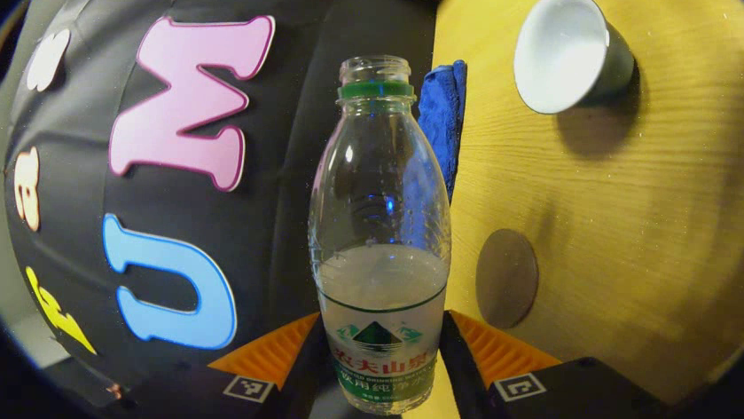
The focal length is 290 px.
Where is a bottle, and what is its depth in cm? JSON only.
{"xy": [378, 204], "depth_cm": 9.6}
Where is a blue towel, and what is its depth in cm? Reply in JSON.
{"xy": [444, 83], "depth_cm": 34.9}
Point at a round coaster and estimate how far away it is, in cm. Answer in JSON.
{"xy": [507, 262], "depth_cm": 19.2}
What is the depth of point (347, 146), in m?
0.10
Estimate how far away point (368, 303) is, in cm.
9.7
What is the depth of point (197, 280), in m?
0.45
